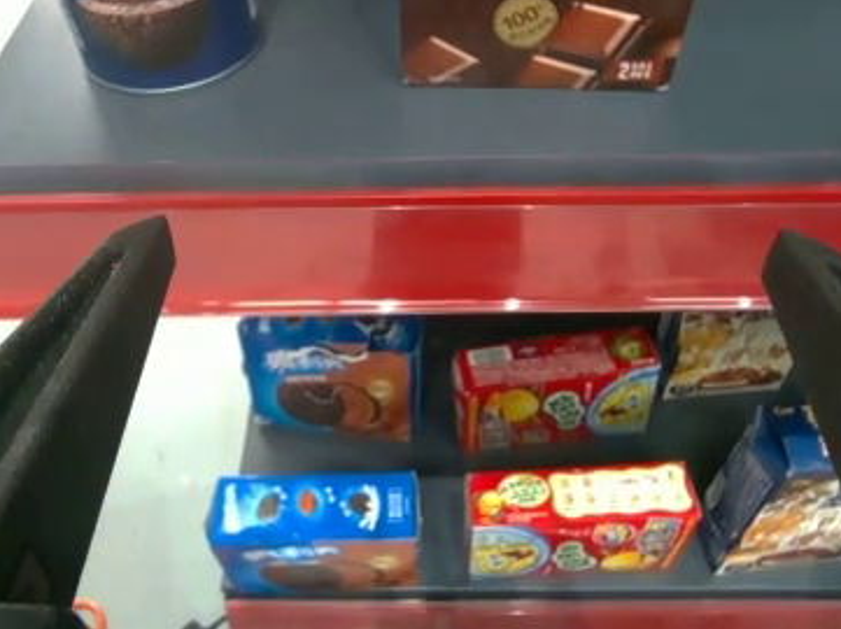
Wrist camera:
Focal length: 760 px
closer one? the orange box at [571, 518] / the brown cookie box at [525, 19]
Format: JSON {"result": "brown cookie box"}
